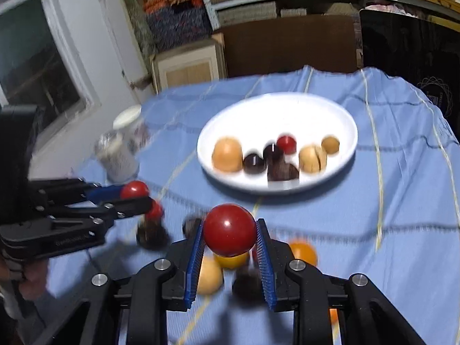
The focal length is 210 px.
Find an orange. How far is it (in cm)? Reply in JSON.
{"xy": [302, 249], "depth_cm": 17.6}
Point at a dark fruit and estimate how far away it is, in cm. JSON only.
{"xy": [254, 164], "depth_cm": 28.6}
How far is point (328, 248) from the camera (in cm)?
20.0
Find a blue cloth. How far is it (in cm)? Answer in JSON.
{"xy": [220, 341], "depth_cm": 15.6}
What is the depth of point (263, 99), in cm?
41.6
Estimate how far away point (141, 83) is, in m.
1.507
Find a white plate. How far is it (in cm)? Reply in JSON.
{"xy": [256, 121], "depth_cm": 40.7}
